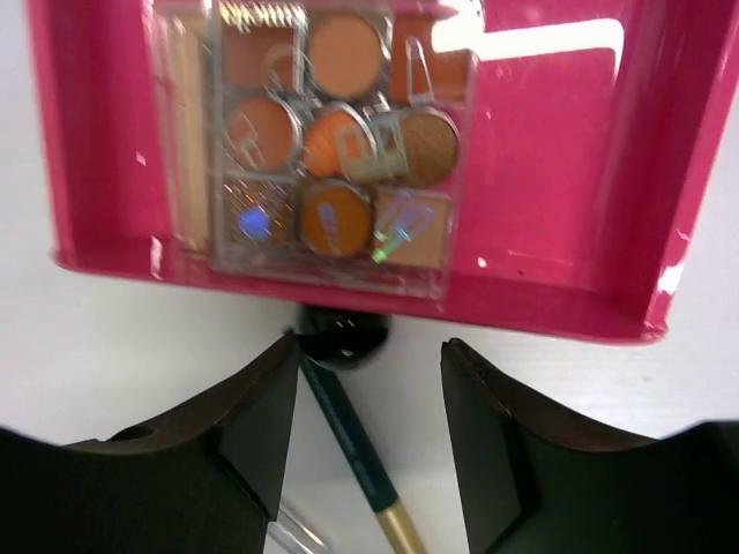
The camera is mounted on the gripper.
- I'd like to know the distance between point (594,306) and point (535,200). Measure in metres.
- It's about 0.035 m.
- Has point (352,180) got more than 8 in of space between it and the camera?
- no
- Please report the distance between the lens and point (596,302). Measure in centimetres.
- That's 13.1 cm.
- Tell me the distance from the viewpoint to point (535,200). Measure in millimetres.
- Maybe 136 mm.
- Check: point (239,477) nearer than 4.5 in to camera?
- yes
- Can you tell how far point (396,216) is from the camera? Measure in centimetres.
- I'd say 12.4 cm.
